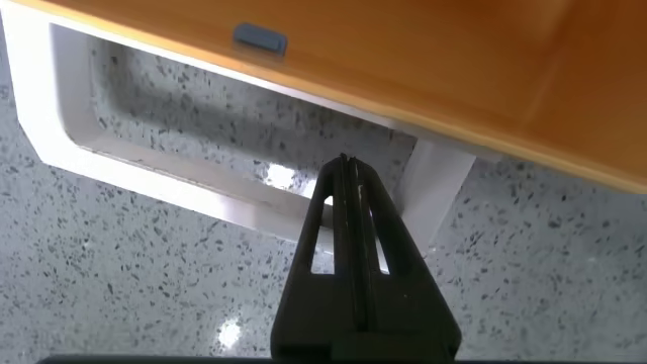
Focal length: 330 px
Question: Quick one: depth of the spot at x=562, y=218?
(A) 0.142 meters
(B) 0.276 meters
(C) 0.073 meters
Answer: A

Question: What's the distance from my viewpoint to the spot at x=130, y=333?
(A) 0.317 meters
(B) 0.202 meters
Answer: B

Question: Checking: how far is the spot at x=298, y=161 from my camera right now?
(A) 0.059 meters
(B) 0.093 meters
(C) 0.231 meters
(D) 0.147 meters
Answer: D

Question: Tell me how far into the scene the spot at x=27, y=261 sits, measured from the camera.
(A) 1.563 meters
(B) 0.384 meters
(C) 0.774 meters
(D) 0.190 meters
Answer: D

Question: Estimate the real-world distance between the spot at x=562, y=218 and the spot at x=298, y=161.
(A) 0.166 meters
(B) 0.118 meters
Answer: B

Question: Let me check the distance from the spot at x=27, y=261 to the spot at x=87, y=165.
(A) 0.185 meters
(B) 0.112 meters
(C) 0.305 meters
(D) 0.502 meters
Answer: B

Question: What distance is the spot at x=551, y=334 from the camera at?
(A) 0.075 meters
(B) 0.165 meters
(C) 0.111 meters
Answer: B

Question: How far away from the viewer does the spot at x=377, y=28 sit?
(A) 0.111 meters
(B) 0.184 meters
Answer: A

